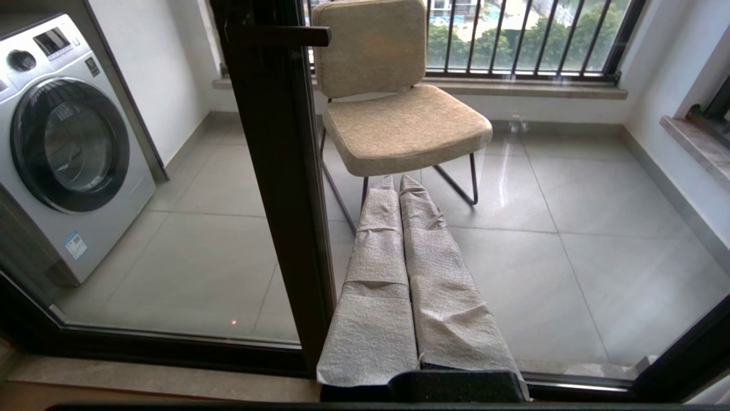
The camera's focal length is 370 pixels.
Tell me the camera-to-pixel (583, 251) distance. Estimated at 139 cm.
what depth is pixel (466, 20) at Pixel (466, 20) sits about 170 cm away.
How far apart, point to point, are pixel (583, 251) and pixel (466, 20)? About 113 cm apart.
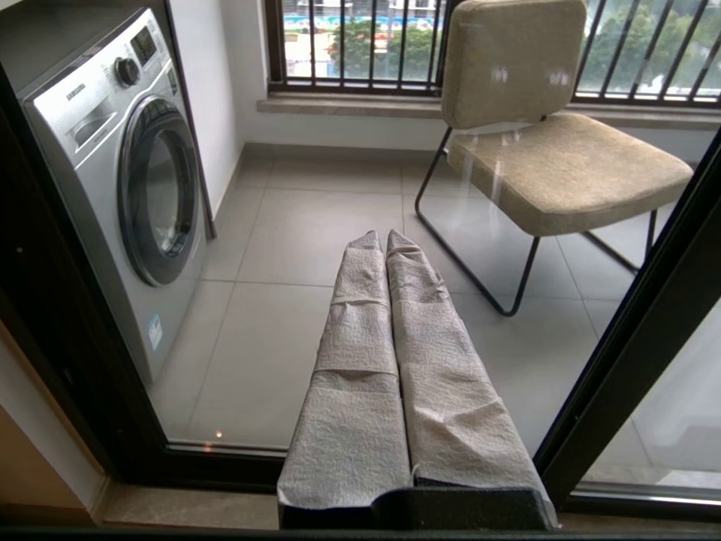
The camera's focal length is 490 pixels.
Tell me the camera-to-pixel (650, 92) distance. Estimated at 191 cm.
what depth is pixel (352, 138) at Pixel (352, 138) sits about 195 cm away.
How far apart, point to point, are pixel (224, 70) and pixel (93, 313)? About 118 cm apart.
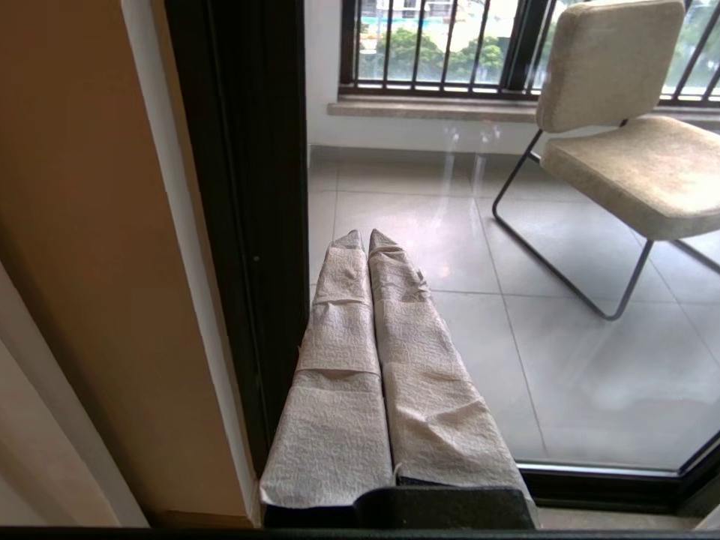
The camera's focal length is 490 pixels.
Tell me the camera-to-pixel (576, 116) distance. Estimated at 160 cm.
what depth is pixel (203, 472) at Pixel (203, 472) sits about 80 cm away.
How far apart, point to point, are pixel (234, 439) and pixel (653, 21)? About 165 cm apart.
